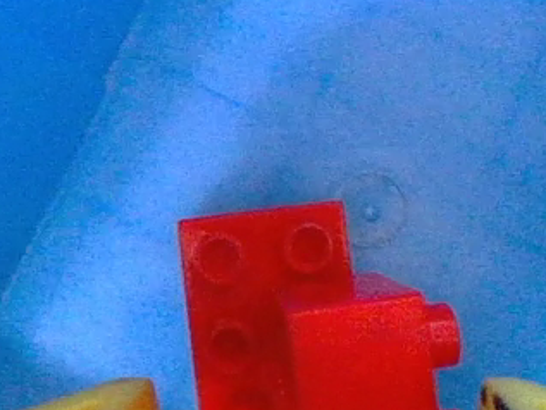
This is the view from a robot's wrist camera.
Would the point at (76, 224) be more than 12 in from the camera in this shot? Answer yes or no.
no
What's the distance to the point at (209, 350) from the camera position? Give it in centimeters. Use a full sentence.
Relative to the camera, the point at (209, 350) sits at a depth of 12.3 cm.
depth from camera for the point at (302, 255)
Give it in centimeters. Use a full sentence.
The point at (302, 255) appears at a camera distance of 12.5 cm.
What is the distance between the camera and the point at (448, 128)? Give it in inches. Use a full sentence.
The distance from the camera to the point at (448, 128) is 5.8 in.
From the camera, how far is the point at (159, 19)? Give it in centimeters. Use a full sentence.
Seen from the camera, the point at (159, 19) lies at a depth of 14.7 cm.
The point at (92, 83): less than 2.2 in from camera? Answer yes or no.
no
